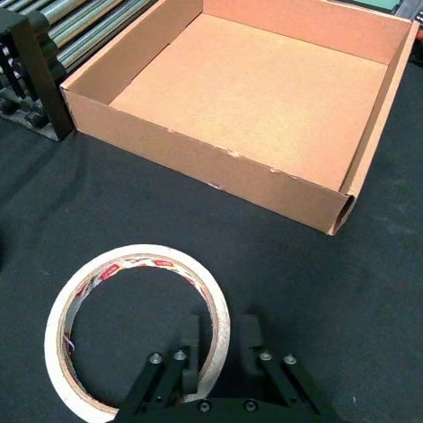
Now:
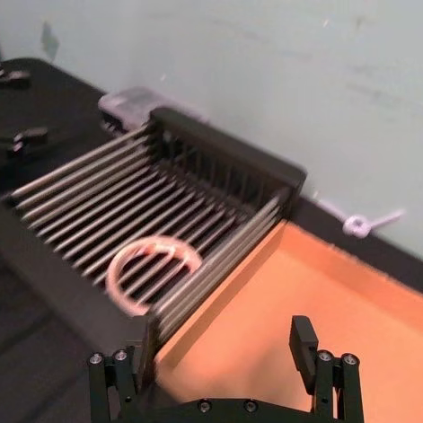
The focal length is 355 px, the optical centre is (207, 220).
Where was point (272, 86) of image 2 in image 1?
out of view
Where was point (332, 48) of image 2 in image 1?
out of view
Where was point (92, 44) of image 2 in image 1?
out of view
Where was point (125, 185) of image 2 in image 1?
out of view
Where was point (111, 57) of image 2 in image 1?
out of view
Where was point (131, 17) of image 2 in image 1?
out of view
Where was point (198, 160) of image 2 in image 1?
out of view
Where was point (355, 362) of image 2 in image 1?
on the gripper
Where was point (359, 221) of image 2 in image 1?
out of view
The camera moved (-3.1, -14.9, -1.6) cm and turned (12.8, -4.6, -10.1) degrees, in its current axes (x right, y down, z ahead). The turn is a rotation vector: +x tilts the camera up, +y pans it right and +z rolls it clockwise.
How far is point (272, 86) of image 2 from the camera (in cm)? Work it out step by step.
Same point in image 1: out of view, so can't triangulate
Depth ≈ 43.8 cm
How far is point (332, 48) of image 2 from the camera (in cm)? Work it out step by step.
Same point in image 1: out of view, so can't triangulate
Depth ≈ 36.5 cm
